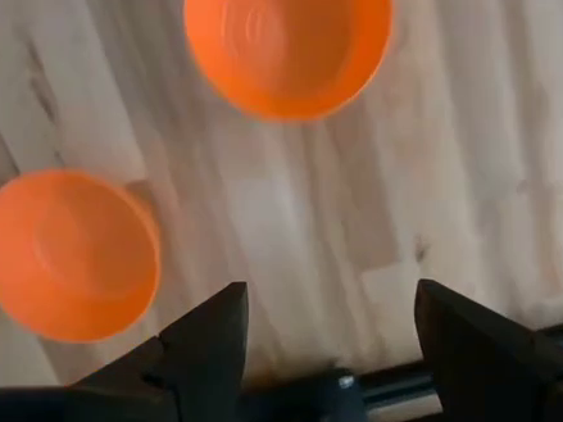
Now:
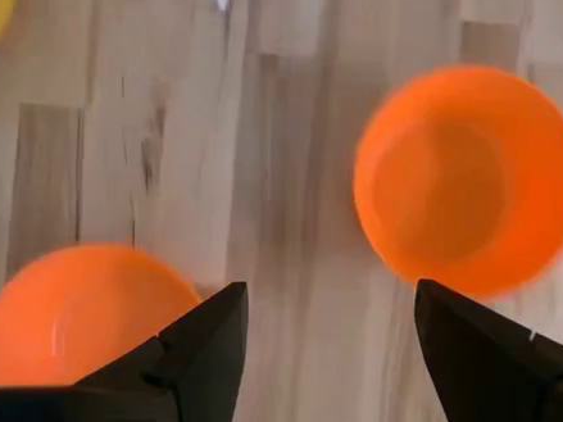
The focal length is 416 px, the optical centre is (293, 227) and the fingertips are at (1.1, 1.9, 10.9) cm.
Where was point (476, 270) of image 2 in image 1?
[341, 83]
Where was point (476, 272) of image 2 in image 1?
[341, 85]
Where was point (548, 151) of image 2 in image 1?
out of view
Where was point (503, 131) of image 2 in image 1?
out of view
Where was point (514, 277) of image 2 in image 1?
[364, 77]
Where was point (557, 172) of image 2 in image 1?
out of view
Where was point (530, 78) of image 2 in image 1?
out of view
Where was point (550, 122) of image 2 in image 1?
out of view
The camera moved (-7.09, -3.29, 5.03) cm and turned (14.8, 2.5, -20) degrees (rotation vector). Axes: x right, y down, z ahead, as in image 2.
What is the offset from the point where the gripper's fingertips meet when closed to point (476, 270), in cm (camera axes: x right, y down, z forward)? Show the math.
Match in image 1: (341, 83)
Lens distortion: small
Without the rotation = (341, 83) rotated by (-14.8, -2.5, 20) degrees = (347, 215)
Disparity in x = 347 - 476 = -129 px
Pixels from centre = 347 - 293 = 54 px
Depth = (focal length * move right - pixels from centre * move ahead) / disparity = (416 * (-7.09) - 54 * 5.03) / (-129) = (-2949.44 - 271.62) / (-129) = -3221.06 / (-129) = 25.0 cm
Right of the camera = (x - centre x) * depth / focal length = (476 - 293) * 25.0 / 416 = 11.0 cm
Down from the camera = (y - centre y) * depth / focal length = (270 - 227) * 25.0 / 416 = 2.6 cm
Offset = (right, down, depth) - fingertips = (11.0, 2.6, 25.0) - (1.1, 1.9, 10.9) = (9.9, 0.7, 14.1) cm
Between the fingers? no
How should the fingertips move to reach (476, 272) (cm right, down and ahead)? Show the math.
Match in image 1: (341, 85)
Lens distortion: small
Without the rotation = (341, 85) rotated by (-14.8, -2.5, 20) degrees = (346, 216)
Disparity in x = 346 - 476 = -130 px
Pixels from centre = 346 - 293 = 53 px
Depth = (focal length * move right - pixels from centre * move ahead) / disparity = (416 * (-7.09) - 53 * 5.03) / (-130) = (-2949.44 - 266.59) / (-130) = -3216.03 / (-130) = 24.7 cm
Right of the camera = (x - centre x) * depth / focal length = (476 - 293) * 24.7 / 416 = 10.9 cm
Down from the camera = (y - centre y) * depth / focal length = (272 - 227) * 24.7 / 416 = 2.7 cm
Offset = (right, down, depth) - fingertips = (10.9, 2.7, 24.7) - (1.1, 1.9, 10.9) = (9.8, 0.8, 13.8) cm
Between the fingers? no
